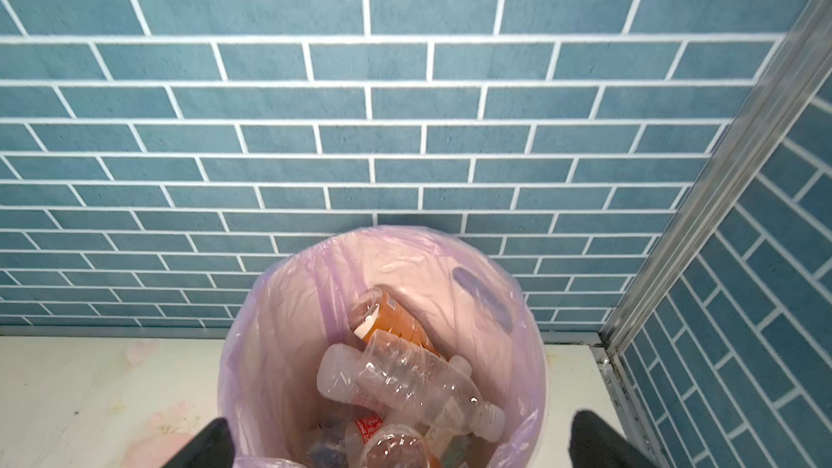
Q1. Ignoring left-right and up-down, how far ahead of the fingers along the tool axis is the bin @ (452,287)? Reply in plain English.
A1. Looking down the gripper's axis, the fingertips are behind the bin @ (452,287) by 27.1 centimeters.

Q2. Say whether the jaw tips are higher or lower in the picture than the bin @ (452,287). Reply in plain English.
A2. The jaw tips are lower in the picture.

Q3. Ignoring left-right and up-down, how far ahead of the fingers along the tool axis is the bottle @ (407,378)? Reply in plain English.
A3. Looking down the gripper's axis, the fingertips are behind the bottle @ (407,378) by 19.5 centimeters.

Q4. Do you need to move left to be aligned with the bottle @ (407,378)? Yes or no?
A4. No

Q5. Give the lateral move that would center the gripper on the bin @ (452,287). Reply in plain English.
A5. The left/right displacement of the bin @ (452,287) relative to the tool tip is 6.6 centimeters to the right.

